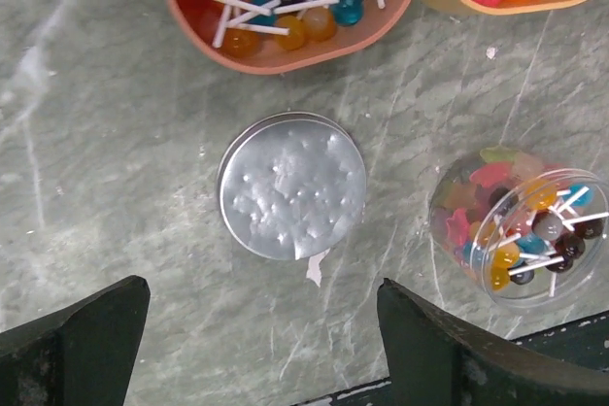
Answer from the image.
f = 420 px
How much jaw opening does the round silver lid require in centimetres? ~8.1 cm.
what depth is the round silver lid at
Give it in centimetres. ~22.3 cm.
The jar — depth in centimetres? ~21.3 cm.
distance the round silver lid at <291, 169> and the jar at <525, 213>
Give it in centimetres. ~12.2 cm.
